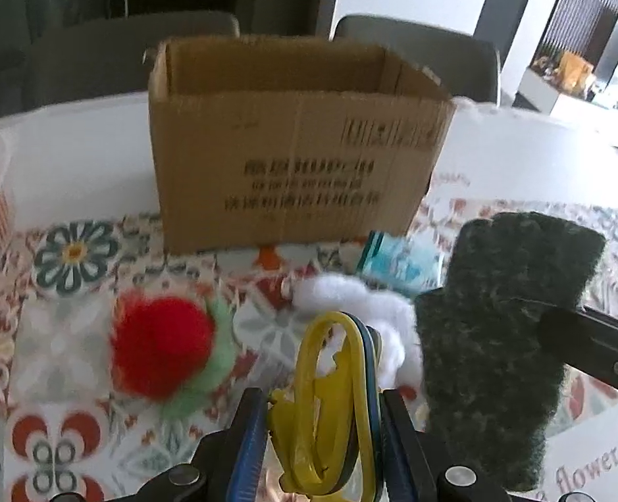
I want to know how far the white plush animal @ (x=366, y=306) is from the camera.
A. 28 cm B. 52 cm
-> A
I want to know how far the open cardboard box @ (x=293, y=168) is from the camera.
A. 63 cm B. 15 cm C. 31 cm
-> C
I want to know how far pixel (x=250, y=259) is from the camera.
A. 36 cm B. 55 cm
-> A
I want to know how far the teal packet @ (x=402, y=263) is from the camera.
A. 34 cm B. 16 cm
-> A
